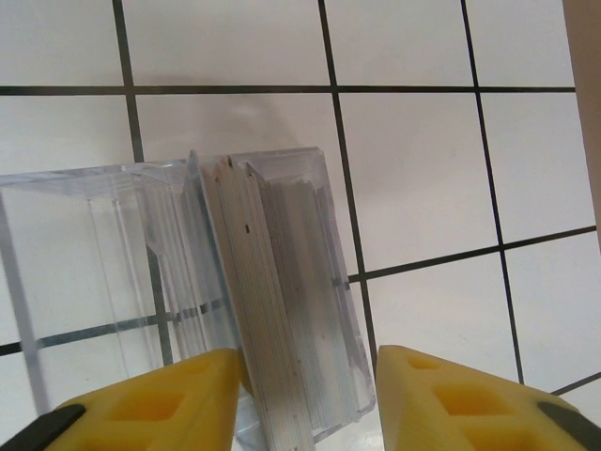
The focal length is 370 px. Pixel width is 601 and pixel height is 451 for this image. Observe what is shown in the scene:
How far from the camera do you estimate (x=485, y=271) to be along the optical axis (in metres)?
0.225

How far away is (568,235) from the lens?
0.831 ft

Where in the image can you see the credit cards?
(282, 301)

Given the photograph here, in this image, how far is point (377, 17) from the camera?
0.682 feet

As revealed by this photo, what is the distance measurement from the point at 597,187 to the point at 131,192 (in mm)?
306

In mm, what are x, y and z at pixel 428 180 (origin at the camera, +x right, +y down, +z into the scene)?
(74, -28, 214)

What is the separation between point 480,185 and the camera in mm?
228

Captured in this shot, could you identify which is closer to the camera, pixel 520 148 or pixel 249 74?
pixel 249 74

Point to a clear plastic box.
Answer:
(103, 254)

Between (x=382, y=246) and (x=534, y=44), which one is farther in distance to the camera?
(x=534, y=44)

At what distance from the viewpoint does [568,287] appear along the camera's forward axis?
0.821 feet

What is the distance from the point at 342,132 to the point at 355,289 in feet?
0.271

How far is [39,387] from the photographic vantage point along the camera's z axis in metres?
0.143

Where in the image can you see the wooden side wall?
(587,85)

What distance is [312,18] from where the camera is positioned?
193mm

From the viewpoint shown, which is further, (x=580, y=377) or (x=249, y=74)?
(x=580, y=377)

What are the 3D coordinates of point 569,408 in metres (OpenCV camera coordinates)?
(0.045, 0.030, 0.061)

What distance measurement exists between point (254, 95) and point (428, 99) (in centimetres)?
10.5

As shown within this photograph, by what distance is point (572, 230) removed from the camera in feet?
0.835
